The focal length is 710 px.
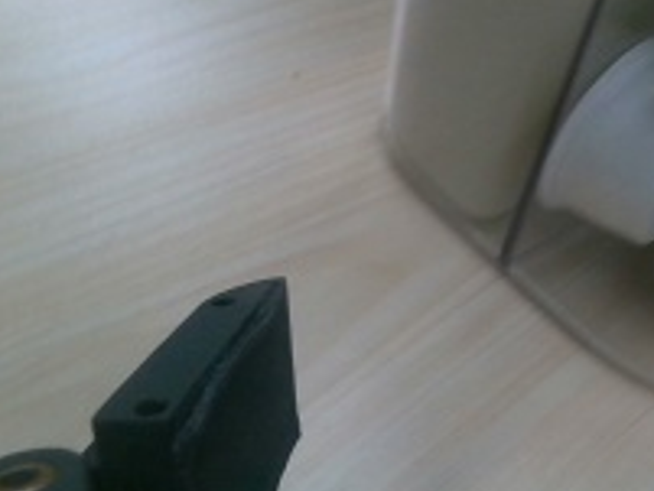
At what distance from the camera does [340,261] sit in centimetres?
20.7

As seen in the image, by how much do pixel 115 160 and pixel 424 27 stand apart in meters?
0.10

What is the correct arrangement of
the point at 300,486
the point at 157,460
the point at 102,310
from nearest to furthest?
the point at 157,460 → the point at 300,486 → the point at 102,310

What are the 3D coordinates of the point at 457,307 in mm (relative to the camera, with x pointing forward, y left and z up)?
(199, -37, -18)

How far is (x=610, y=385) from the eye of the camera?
0.605 ft

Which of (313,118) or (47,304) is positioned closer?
(47,304)

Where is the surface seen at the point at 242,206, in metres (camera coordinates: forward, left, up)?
(0.218, 0.024, 0.011)

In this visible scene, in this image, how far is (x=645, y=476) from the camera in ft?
0.55

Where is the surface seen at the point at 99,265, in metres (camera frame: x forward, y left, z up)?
(0.200, 0.059, -0.006)

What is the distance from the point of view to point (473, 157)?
0.661ft

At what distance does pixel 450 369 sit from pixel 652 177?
7.1 cm

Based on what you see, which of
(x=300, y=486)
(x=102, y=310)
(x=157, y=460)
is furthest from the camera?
(x=102, y=310)

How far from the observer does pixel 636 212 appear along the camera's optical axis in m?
0.17

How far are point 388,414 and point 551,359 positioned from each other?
1.98 inches

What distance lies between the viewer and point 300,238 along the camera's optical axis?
0.21 metres

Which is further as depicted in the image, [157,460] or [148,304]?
[148,304]

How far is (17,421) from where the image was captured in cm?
16.9

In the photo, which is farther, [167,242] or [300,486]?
[167,242]

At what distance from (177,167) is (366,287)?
0.07 meters

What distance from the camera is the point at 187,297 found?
0.20 meters

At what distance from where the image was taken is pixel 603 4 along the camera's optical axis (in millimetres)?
154

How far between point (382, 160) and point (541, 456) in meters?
0.11

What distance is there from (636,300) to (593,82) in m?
0.07
